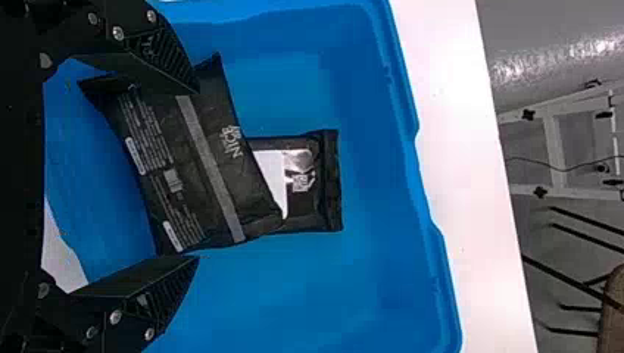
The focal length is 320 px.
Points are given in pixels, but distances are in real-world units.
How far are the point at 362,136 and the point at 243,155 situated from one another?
0.117 m

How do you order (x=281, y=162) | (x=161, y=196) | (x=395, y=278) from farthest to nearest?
(x=395, y=278), (x=281, y=162), (x=161, y=196)

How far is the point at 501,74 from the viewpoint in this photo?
153.4 centimetres

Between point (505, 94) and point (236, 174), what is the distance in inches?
67.30

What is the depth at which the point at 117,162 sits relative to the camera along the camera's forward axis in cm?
22.1

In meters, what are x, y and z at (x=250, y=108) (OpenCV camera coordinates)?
(-0.052, -0.057, 0.269)

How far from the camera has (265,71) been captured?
27.3cm

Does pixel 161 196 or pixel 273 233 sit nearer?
pixel 161 196

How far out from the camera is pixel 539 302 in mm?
1632

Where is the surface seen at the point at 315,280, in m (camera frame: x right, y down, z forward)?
(0.003, 0.099, 0.299)

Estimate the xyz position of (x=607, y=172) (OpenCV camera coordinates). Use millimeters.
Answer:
(1675, -14, 1794)

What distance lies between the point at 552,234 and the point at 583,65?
0.969 m

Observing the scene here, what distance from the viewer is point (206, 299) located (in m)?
0.260

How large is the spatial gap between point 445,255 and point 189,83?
232mm

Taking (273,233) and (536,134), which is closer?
(273,233)

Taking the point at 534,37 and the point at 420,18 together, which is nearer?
the point at 420,18

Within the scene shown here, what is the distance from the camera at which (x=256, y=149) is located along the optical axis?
25.3cm

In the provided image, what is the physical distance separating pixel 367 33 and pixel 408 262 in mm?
200

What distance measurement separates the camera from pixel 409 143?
25.5 centimetres

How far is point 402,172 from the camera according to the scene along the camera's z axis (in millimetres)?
260

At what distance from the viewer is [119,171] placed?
0.223m

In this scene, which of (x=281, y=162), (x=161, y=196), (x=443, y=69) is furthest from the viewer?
(x=443, y=69)

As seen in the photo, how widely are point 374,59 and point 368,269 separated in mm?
201
